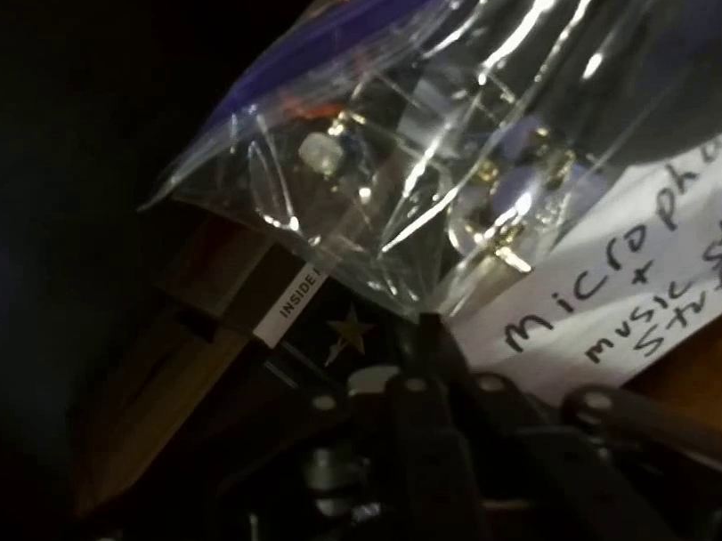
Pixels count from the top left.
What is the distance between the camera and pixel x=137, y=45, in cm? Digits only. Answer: 46.9
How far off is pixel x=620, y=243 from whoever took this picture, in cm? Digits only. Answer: 17.4
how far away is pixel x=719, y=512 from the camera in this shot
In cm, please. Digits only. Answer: 10.7
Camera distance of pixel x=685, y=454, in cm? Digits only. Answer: 10.9
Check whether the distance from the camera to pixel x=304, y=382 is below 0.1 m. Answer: nope
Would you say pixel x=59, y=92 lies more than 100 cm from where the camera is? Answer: nope
